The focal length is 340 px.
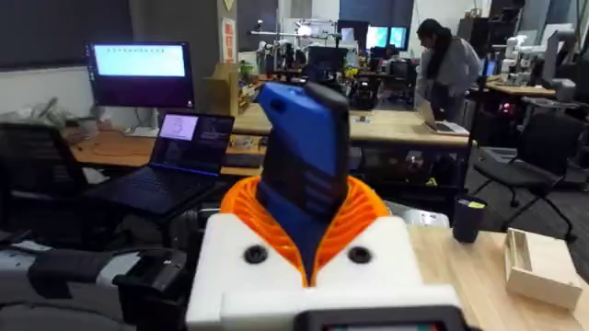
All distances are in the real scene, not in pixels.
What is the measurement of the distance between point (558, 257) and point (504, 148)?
3510mm

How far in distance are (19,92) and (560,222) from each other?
12.774ft

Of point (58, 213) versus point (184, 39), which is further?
point (184, 39)

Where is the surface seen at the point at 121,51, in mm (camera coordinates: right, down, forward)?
(-965, -594, 1828)

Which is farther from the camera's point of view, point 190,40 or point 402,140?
point 190,40

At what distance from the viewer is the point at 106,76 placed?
6.147 ft

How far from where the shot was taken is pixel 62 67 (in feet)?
7.57

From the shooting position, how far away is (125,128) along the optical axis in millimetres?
2022

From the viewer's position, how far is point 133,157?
5.193 feet

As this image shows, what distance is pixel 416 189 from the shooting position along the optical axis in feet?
6.35

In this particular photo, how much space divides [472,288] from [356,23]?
5.55 m

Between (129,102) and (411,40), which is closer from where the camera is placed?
(129,102)

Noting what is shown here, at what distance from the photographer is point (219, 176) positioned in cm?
107.6

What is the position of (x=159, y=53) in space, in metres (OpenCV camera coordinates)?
(-0.748, -0.579, 1.813)

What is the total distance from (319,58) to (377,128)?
2497 millimetres

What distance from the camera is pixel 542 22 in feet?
15.96

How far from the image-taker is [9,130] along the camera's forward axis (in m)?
1.43
